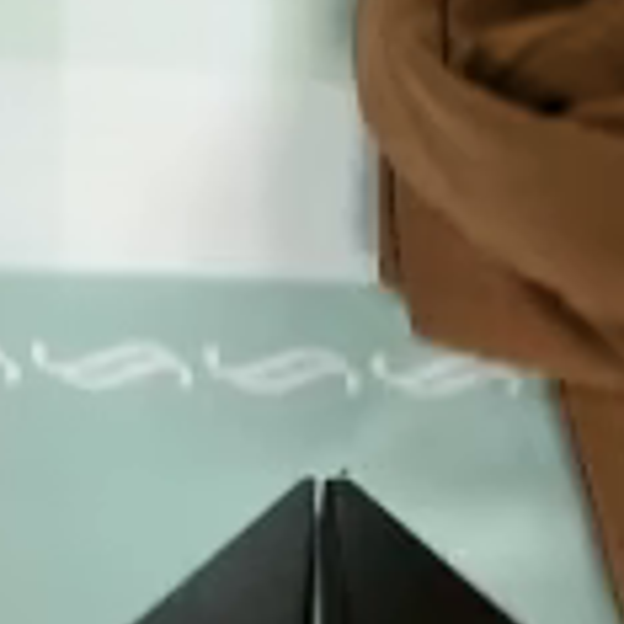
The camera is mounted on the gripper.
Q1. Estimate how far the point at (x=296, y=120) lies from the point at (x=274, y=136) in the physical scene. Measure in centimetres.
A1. 0.6

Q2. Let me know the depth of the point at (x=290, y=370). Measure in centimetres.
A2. 26.8

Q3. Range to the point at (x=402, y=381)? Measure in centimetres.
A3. 27.2

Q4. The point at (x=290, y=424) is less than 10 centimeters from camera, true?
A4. no

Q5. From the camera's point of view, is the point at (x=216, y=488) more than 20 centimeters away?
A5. yes

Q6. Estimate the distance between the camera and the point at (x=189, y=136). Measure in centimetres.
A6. 25.3

